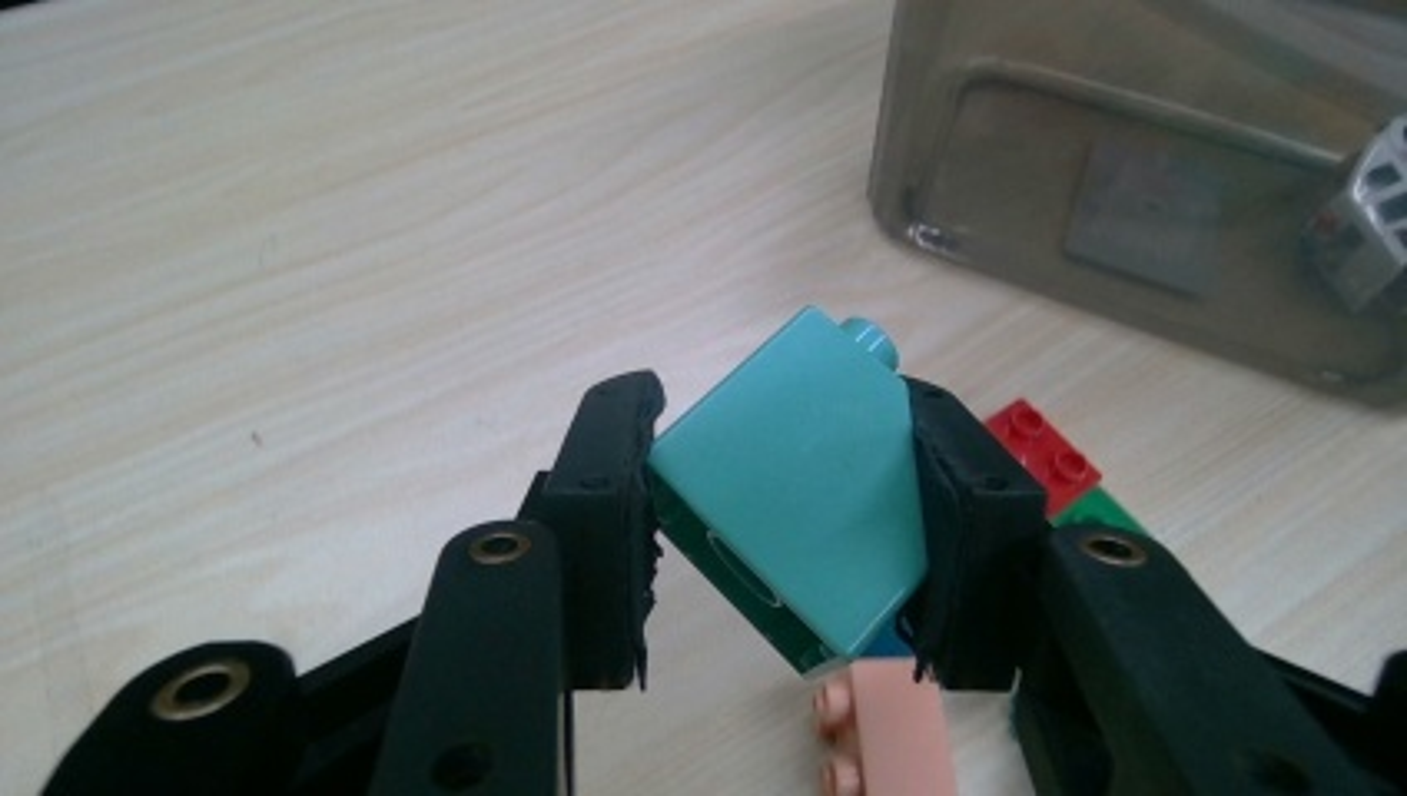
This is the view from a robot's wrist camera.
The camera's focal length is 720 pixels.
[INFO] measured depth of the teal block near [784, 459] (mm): 91
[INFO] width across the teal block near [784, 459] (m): 0.03
